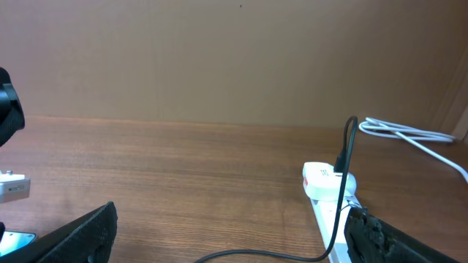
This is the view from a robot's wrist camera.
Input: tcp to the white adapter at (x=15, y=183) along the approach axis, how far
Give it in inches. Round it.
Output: about 6 in
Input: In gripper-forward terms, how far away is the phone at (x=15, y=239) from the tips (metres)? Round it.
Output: about 0.14 m
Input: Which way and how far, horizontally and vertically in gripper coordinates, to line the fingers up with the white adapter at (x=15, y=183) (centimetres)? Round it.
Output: left by 25 cm, down by 10 cm
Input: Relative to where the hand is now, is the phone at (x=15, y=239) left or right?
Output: left
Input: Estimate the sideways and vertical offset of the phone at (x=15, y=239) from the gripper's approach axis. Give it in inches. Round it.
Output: left by 11 in, down by 7 in
